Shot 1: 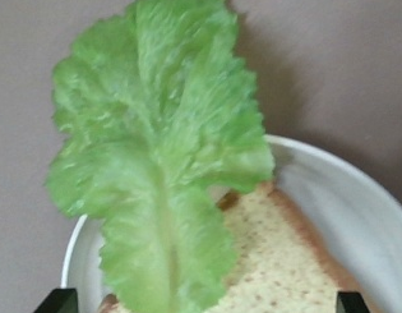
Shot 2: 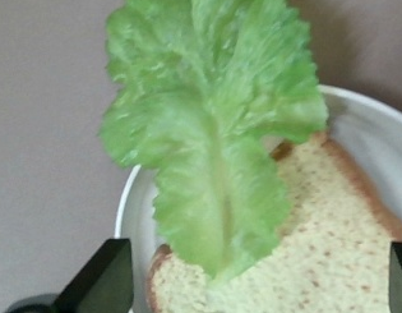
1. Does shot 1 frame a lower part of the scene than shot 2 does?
No.
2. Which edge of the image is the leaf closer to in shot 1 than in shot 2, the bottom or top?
Bottom.
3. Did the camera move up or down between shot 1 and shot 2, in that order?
Down.
